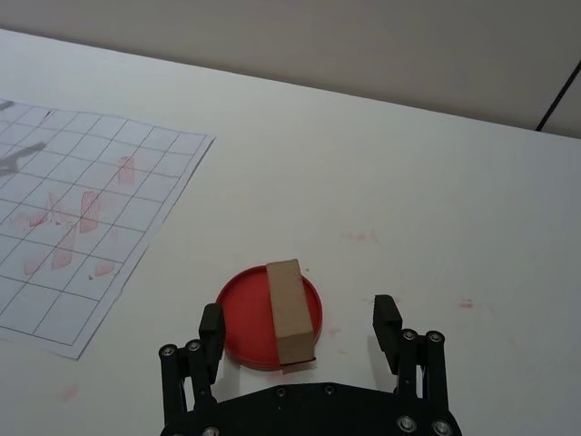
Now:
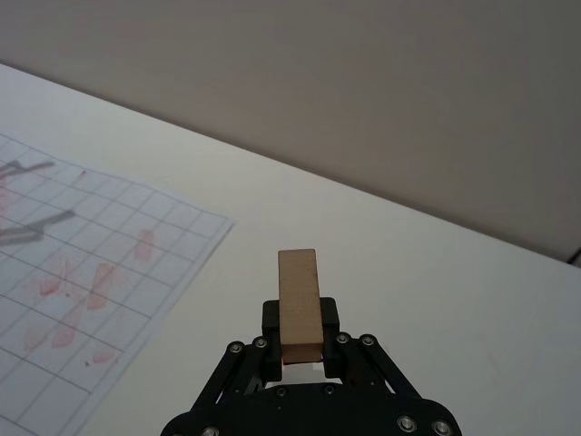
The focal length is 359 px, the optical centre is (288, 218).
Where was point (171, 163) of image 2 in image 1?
[138, 93]
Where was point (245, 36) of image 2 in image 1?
out of view
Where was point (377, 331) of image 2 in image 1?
[366, 214]
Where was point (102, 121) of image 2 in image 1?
[57, 62]
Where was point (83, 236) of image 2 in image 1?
[61, 170]
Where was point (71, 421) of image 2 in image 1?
[85, 326]
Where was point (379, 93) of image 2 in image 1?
out of view
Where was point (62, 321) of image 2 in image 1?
[57, 245]
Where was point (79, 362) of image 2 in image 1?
[82, 278]
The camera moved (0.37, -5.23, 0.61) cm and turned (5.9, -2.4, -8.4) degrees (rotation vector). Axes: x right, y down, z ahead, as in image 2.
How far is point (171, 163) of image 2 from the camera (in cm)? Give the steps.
Same point in image 1: (138, 93)
Lens distortion: small
With the camera's turn undone = (138, 93) rotated by (-5.9, 2.4, 8.4) degrees = (176, 116)
Parallax in y = 116 − 163 = -47 px
Pixels from centre = 116 − 218 = -102 px
Depth = (focal length × move down − pixels from centre × move ahead) / parallax = (359 × (-5.23) − (-102) × 0.61) / (-47) = (-1877.57 − (-62.22)) / (-47) = -1815.35 / (-47) = 38.6 cm
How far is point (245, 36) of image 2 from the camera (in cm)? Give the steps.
Same point in image 1: out of view, so can't triangulate
Estimated depth ≈ 33.3 cm
